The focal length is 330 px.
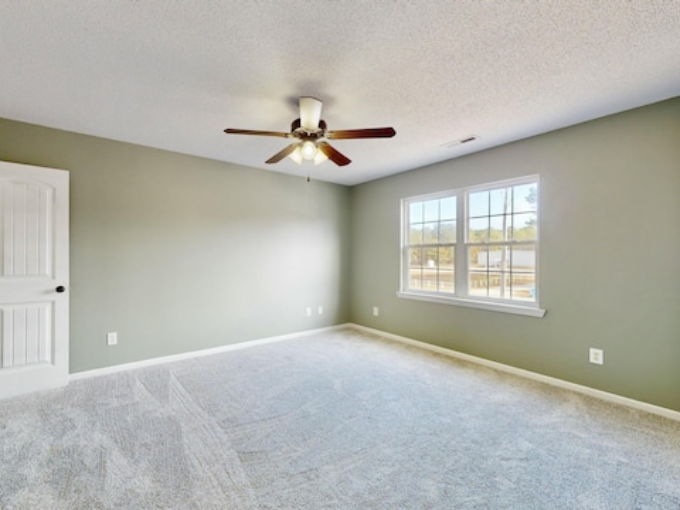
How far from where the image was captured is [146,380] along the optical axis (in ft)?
9.76

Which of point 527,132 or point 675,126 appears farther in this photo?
point 527,132

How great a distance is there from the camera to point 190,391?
110 inches

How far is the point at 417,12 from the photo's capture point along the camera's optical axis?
172 centimetres

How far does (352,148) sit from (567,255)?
2337mm

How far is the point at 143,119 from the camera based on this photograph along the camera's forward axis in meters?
2.73

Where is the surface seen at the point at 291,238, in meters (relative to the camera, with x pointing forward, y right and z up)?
(4.81, -0.78, 0.24)

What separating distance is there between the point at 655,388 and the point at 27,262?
5359 mm

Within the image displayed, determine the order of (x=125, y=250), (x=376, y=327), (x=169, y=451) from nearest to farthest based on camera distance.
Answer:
(x=169, y=451) < (x=125, y=250) < (x=376, y=327)

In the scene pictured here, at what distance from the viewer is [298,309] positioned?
4890 mm

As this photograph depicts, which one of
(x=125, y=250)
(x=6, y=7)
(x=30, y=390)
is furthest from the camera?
(x=125, y=250)

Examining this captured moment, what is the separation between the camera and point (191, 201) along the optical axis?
3757 mm

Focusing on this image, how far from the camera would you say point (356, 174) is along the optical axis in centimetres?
490

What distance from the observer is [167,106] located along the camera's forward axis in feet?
8.29

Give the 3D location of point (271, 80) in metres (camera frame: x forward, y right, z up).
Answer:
(2.23, -0.50, 1.22)

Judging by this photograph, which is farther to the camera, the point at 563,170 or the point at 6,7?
the point at 563,170

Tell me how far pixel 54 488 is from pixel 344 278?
4.41 m

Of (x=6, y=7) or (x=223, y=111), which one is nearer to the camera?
(x=6, y=7)

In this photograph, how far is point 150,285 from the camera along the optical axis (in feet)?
11.2

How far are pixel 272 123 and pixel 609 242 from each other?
10.3 feet

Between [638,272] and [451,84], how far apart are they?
2199 millimetres

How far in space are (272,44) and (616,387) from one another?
379cm

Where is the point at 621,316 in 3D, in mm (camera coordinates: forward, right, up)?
(3122, 2318, -521)
